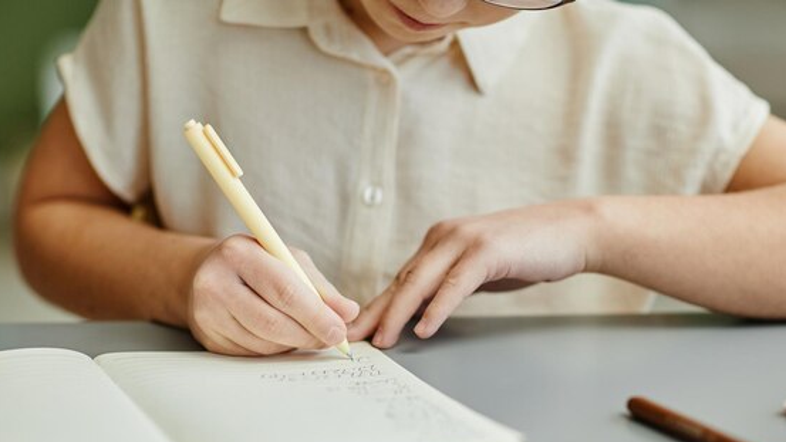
| the white pen at (245, 199) long side | 14 cm |
| depth of the white pen at (245, 199) | 80 cm |
| breadth of the white pen at (245, 199) | 1 cm |
